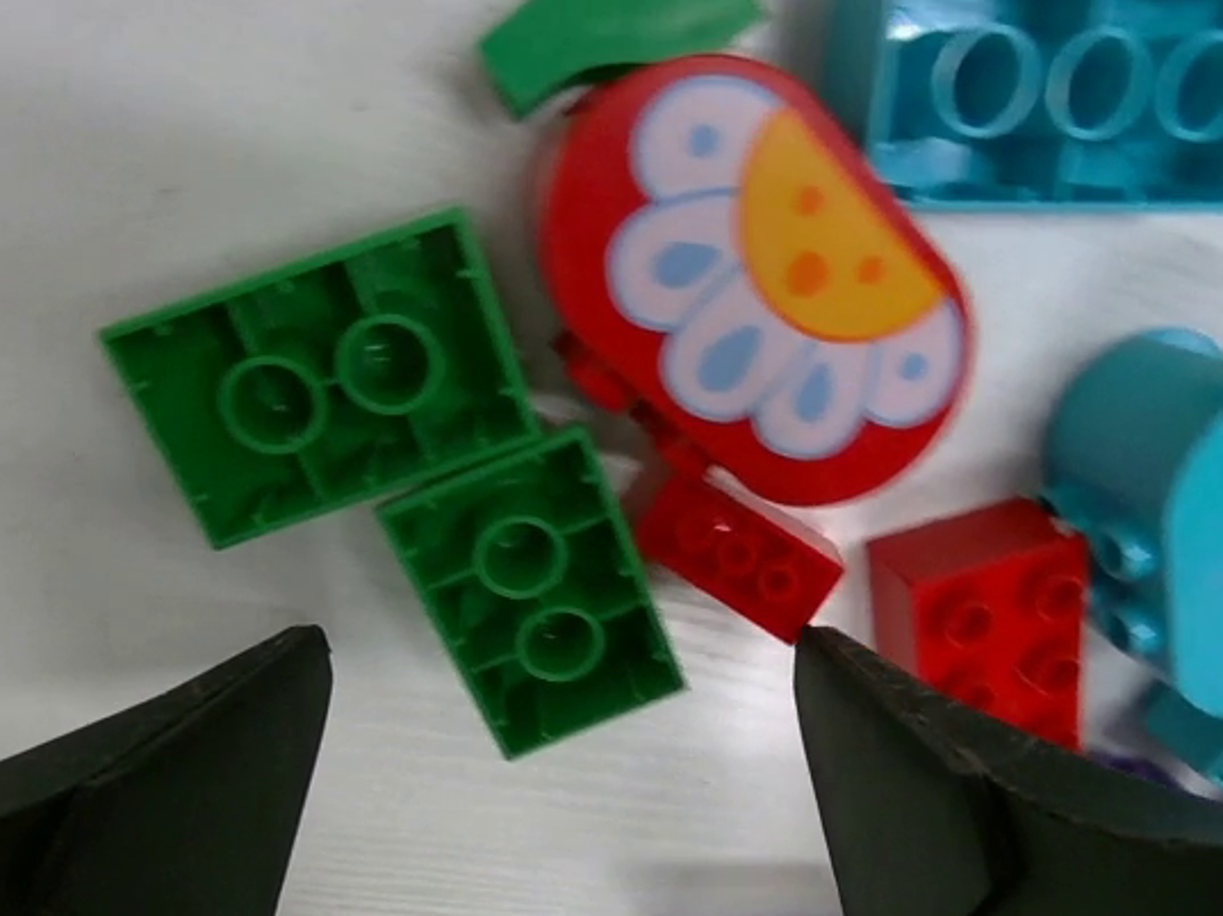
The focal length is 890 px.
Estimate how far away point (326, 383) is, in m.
0.117
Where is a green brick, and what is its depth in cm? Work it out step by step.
Position in the image: (342, 377)
Opposite edges: (158, 441), (505, 321)
Size in the image = √((505 - 158)² + (441 - 321)²) = 367 px
Real size ≈ 4.7 cm
Distance from the camera = focal length × real size / size in the image = 890 × 4.7 / 367 = 11.4 cm
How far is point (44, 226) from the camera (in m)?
0.121
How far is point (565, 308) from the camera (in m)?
0.106
